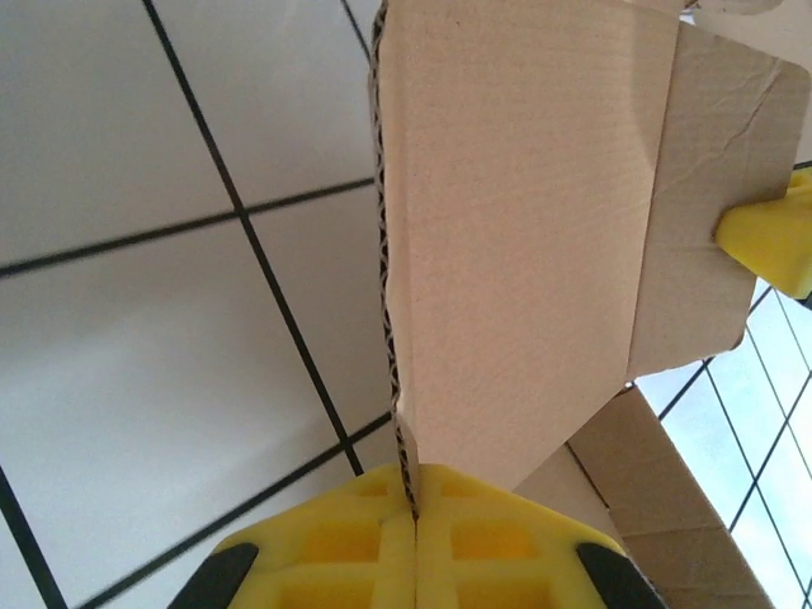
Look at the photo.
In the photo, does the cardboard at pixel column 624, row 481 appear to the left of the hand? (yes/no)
no

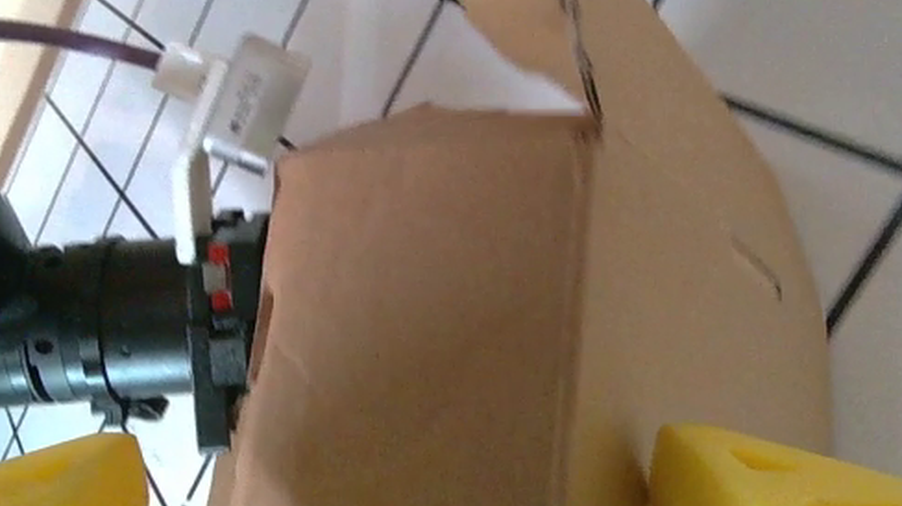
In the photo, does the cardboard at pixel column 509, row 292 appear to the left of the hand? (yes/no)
no

